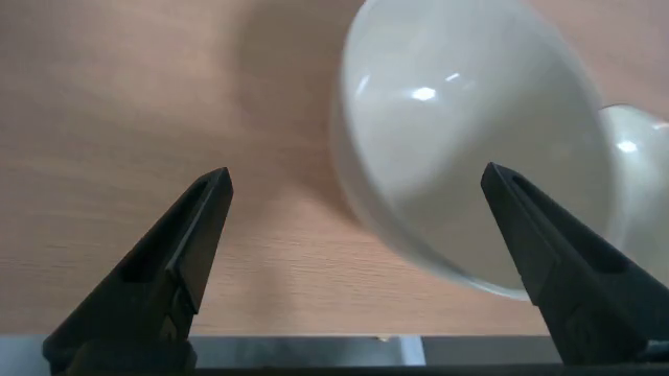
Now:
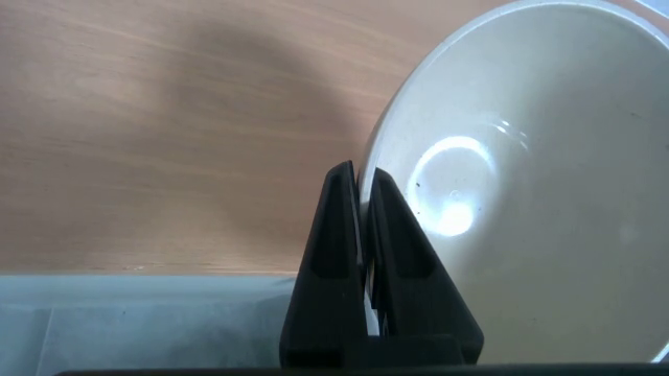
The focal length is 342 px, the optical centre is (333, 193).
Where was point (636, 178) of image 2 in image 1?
out of view
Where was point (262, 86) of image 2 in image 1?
[287, 75]
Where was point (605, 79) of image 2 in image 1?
out of view
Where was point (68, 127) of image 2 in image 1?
[34, 126]
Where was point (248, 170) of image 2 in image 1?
[262, 186]
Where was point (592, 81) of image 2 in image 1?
out of view
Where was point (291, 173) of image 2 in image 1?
[316, 191]
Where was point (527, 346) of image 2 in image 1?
out of view
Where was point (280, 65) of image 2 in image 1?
[311, 48]
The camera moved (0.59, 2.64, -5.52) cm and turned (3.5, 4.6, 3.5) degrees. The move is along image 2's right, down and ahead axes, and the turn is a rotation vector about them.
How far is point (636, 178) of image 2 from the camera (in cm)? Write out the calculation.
In image 1: out of view, so can't triangulate
Depth ≈ 14.7 cm
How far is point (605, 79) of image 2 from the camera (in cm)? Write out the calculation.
In image 1: out of view, so can't triangulate
Depth ≈ 13.7 cm
